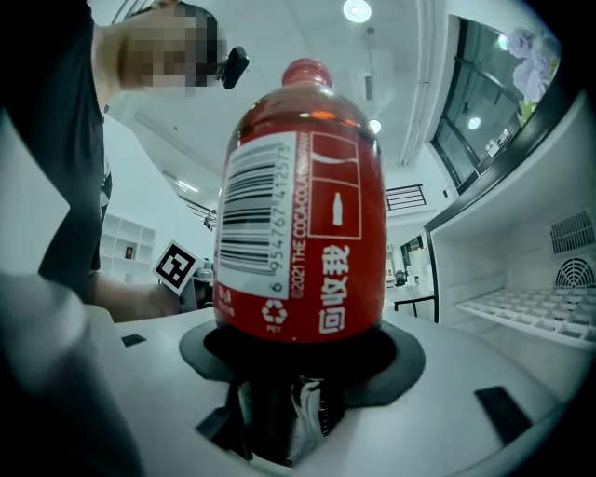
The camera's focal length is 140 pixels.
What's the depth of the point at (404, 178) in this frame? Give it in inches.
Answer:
Approximately 157 inches.
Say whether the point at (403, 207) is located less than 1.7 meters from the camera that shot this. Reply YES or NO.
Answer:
NO.
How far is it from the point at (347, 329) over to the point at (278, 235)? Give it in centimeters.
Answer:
Approximately 5 centimeters.
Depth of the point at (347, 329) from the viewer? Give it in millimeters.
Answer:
Approximately 53 millimeters.
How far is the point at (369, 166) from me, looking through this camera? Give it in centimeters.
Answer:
Approximately 6 centimeters.
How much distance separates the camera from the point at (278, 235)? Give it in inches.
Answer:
Approximately 2 inches.
